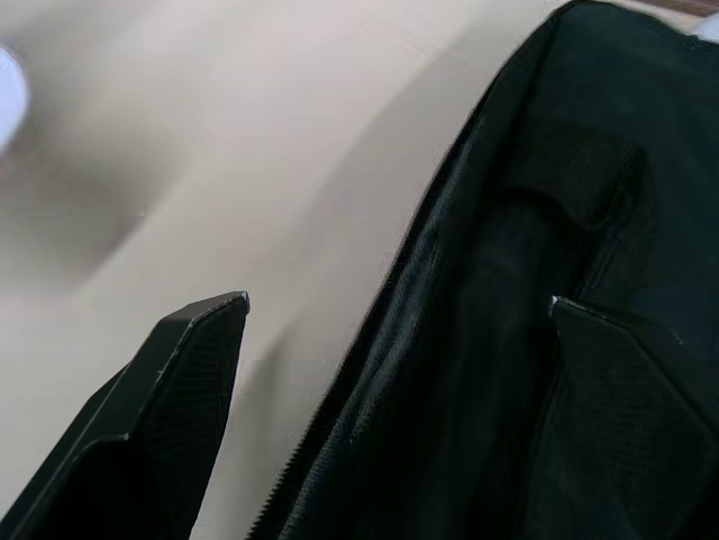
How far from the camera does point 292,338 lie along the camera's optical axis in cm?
13.2

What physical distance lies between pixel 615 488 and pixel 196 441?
0.231ft

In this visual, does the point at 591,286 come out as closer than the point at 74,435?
No

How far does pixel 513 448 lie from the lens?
112 mm

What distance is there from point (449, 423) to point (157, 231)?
11.3 cm

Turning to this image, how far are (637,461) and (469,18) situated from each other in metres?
0.220

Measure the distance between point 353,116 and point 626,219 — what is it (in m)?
0.108

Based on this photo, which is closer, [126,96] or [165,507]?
[165,507]

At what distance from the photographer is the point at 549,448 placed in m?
0.106

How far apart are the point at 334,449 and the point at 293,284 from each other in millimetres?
60

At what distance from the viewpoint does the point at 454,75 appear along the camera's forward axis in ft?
0.662

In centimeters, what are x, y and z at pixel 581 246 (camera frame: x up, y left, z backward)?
(0.6, -6.6, -13.2)

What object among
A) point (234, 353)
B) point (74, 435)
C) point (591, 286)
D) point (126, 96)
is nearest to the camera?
point (74, 435)

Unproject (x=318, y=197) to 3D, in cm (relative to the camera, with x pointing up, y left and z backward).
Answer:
(2.5, 1.6, -16.1)

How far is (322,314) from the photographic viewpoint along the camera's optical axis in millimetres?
137

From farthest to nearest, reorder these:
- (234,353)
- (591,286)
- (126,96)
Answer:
(126,96)
(591,286)
(234,353)

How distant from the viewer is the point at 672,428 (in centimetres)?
6.1

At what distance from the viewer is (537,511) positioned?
0.338ft

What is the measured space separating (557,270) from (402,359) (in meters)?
0.055

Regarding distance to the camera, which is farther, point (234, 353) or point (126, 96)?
point (126, 96)

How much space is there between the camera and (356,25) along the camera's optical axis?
20.9cm

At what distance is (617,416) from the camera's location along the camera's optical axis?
0.074 meters

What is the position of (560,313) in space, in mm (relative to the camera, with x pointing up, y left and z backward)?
(-10, -43, -95)
